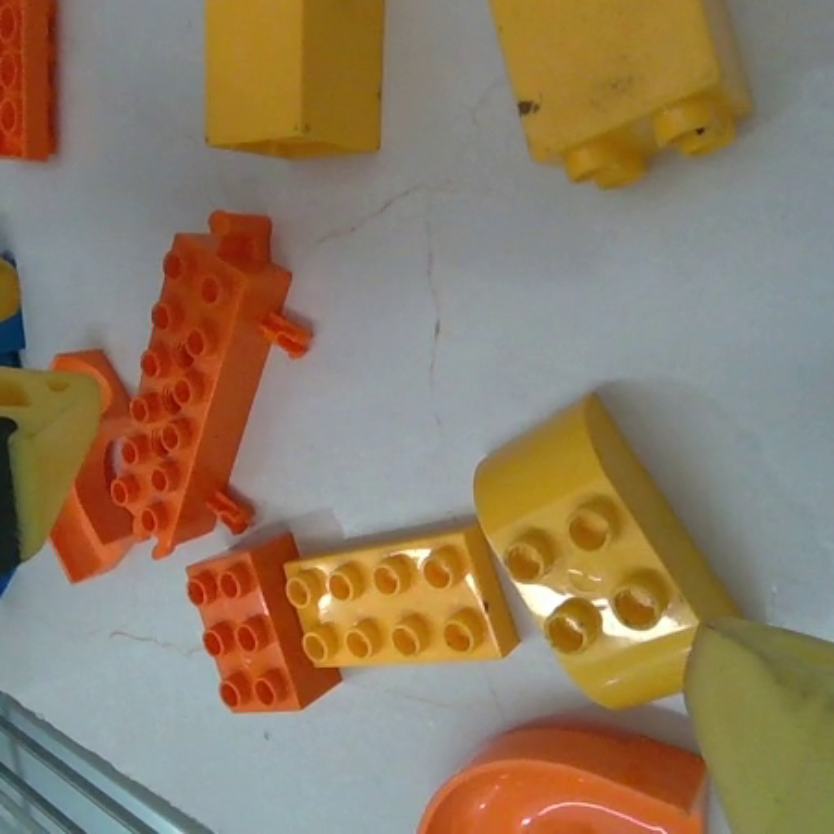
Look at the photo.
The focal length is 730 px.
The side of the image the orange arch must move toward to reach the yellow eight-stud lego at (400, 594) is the left.
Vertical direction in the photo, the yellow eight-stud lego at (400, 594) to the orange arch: down.
